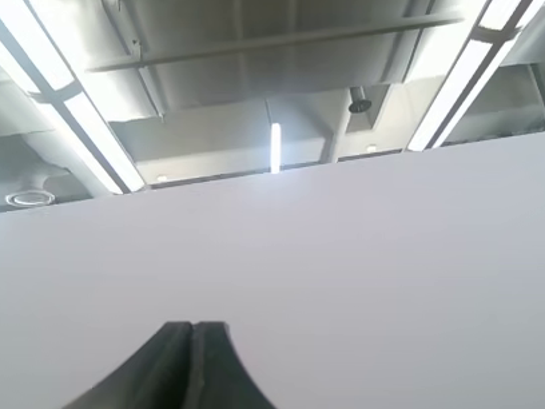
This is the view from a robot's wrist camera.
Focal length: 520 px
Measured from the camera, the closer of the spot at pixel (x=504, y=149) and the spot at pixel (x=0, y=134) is the spot at pixel (x=504, y=149).
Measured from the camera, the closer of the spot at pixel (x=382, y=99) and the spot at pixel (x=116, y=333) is the spot at pixel (x=116, y=333).
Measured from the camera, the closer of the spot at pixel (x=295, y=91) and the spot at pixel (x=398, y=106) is the spot at pixel (x=295, y=91).
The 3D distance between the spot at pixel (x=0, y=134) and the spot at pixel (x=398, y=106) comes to 2.78m.
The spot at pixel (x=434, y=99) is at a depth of 2.82m.
